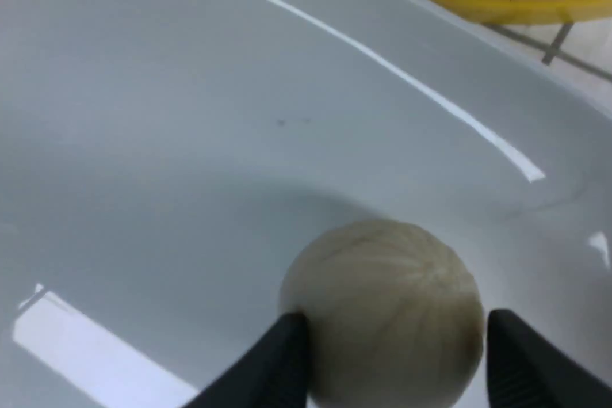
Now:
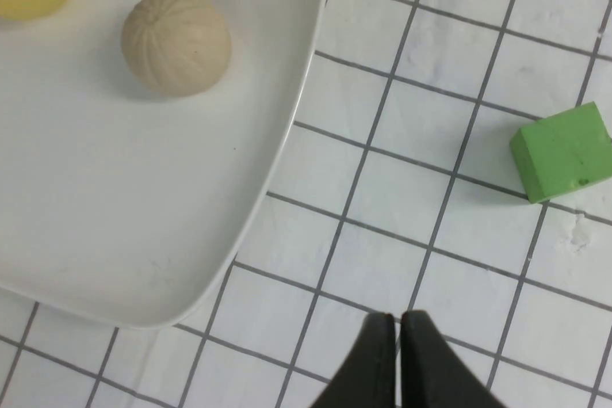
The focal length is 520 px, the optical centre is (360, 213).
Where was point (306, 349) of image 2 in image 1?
out of view
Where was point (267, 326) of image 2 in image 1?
out of view
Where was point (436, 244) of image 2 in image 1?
out of view
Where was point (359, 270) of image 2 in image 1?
out of view
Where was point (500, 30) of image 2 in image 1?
out of view
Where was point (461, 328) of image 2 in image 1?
out of view
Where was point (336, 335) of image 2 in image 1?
out of view
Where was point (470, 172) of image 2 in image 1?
out of view
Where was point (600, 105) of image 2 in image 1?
out of view
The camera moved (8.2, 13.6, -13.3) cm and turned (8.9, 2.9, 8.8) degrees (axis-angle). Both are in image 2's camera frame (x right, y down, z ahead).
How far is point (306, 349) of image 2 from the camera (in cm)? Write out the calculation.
Same point in image 1: out of view, so can't triangulate
Depth by eye ≈ 26.3 cm
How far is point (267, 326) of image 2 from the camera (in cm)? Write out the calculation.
Same point in image 1: out of view, so can't triangulate
Depth by eye ≈ 26.5 cm
